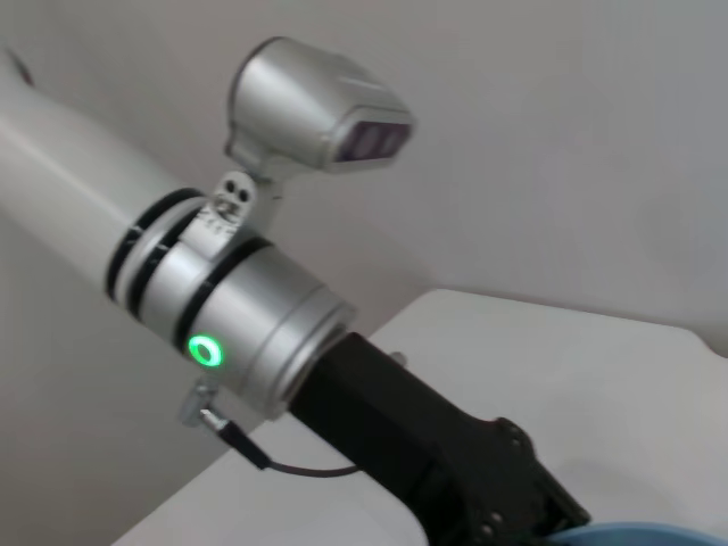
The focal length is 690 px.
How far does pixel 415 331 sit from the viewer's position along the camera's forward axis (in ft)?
2.60

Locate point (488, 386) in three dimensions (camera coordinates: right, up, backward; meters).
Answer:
(0.106, -0.101, -0.625)

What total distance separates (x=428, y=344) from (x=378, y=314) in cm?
20.4

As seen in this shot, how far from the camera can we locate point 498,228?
2.162 ft

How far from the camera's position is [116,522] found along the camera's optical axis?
1.02 m

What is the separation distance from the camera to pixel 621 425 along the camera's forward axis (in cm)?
51.1

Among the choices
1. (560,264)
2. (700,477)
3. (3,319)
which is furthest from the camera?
(3,319)

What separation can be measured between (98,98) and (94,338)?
0.37 metres

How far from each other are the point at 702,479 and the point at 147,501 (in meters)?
0.83

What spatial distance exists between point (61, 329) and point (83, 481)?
9.26 inches

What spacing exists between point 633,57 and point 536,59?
75mm

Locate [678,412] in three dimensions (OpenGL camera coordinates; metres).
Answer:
(0.219, -0.098, -0.496)

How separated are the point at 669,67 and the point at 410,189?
320 millimetres

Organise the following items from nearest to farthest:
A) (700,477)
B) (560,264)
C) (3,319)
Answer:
(700,477) < (560,264) < (3,319)

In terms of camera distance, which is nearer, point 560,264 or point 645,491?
point 645,491

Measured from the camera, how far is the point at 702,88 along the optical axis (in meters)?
0.43

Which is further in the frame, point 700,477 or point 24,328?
point 24,328

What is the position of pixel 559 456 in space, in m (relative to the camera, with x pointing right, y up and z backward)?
(0.138, -0.134, -0.512)

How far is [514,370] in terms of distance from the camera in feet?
2.07

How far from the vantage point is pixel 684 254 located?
52.5cm

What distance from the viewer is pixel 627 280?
58.5cm

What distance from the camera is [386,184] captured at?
74.3cm

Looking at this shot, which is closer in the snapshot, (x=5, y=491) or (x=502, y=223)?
(x=502, y=223)
